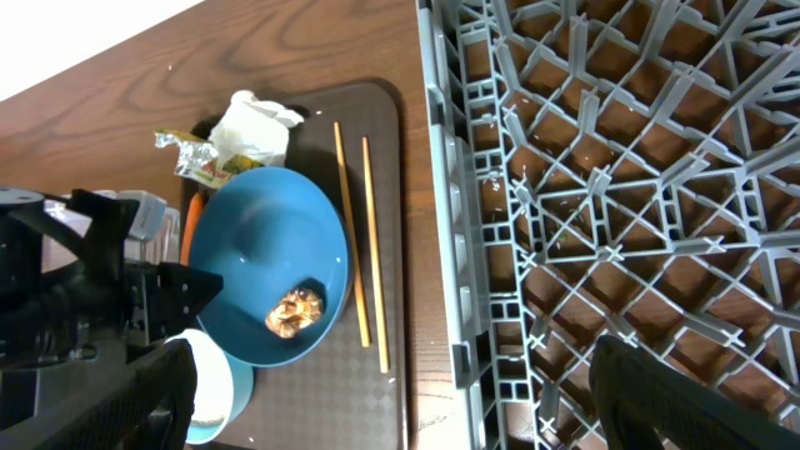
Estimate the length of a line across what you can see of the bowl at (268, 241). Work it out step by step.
Actual size ≈ 20.1 cm
Opposite edges: (257, 168), (285, 362)
Size in pixels = sqrt((285 - 257)^2 + (362 - 168)^2) = 196 px
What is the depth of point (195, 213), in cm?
49.9
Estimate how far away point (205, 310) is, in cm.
44.5
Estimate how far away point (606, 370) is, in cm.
8.5
